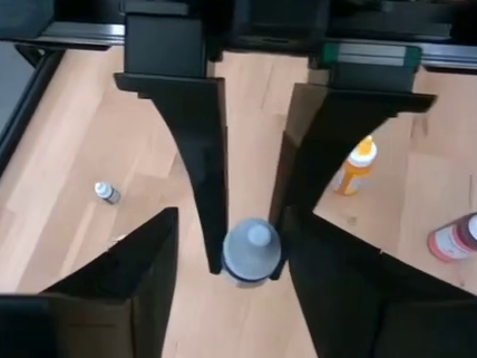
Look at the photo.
To grasp the cap, what opening width is needed? [cm]
Answer: 1.8 centimeters
I want to know how far the cap is from the camera. [cm]
Answer: 10.6 centimeters
